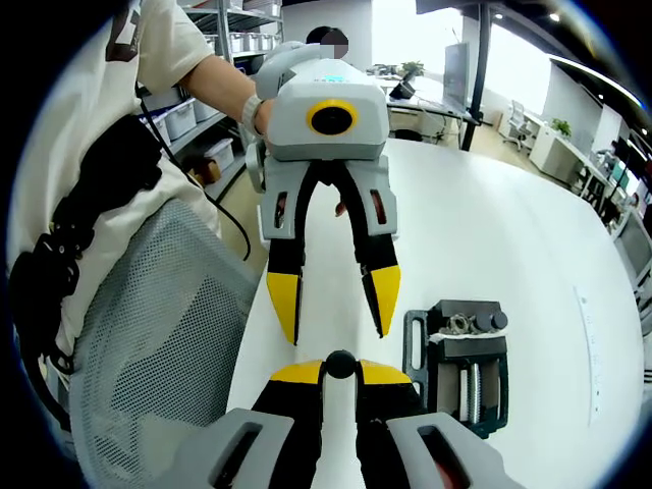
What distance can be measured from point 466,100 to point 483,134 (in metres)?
3.57

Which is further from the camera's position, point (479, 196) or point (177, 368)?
point (479, 196)

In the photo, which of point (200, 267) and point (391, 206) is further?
point (200, 267)

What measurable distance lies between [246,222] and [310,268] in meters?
1.40

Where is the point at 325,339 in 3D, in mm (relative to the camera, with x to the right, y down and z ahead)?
(-12, 89, 226)

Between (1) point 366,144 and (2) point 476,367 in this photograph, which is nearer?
(1) point 366,144

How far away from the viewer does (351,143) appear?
119mm

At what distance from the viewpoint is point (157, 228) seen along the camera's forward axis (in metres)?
0.17

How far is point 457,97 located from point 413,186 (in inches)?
17.71

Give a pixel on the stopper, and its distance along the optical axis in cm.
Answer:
(339, 364), 11.5 cm

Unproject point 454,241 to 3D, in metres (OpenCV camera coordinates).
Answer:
(0.186, -0.026, 0.301)

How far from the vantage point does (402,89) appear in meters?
0.50

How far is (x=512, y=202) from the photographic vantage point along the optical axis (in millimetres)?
367

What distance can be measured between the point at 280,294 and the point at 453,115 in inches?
26.21

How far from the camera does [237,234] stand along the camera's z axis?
1379mm

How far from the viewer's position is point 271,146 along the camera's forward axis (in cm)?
12.1

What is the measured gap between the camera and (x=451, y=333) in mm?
177

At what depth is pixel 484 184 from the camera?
1.318 feet
